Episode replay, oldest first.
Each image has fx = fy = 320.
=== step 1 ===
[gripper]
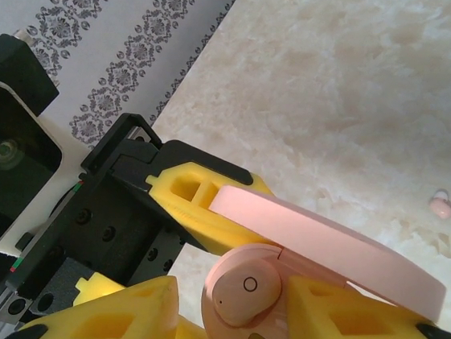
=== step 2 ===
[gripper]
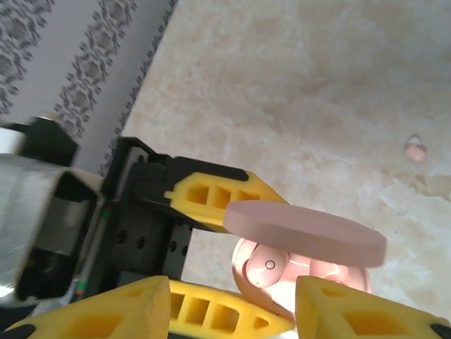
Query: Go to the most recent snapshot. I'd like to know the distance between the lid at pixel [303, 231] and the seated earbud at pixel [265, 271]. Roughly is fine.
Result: 4 cm
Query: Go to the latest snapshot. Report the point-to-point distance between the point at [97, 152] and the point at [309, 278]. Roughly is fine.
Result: 66 cm
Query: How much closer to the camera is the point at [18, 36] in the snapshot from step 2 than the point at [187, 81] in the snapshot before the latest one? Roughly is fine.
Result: 12 cm
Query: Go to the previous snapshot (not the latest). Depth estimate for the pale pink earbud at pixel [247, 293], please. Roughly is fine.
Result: 9 cm
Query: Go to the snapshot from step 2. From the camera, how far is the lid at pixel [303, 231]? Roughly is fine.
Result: 10 cm
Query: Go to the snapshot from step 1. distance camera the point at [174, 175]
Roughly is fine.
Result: 12 cm
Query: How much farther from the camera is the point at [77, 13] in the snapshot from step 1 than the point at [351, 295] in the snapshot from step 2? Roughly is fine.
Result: 45 cm
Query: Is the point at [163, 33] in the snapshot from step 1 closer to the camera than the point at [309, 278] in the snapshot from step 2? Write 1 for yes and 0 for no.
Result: 0
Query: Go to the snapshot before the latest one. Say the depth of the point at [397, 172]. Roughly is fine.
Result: 35 cm
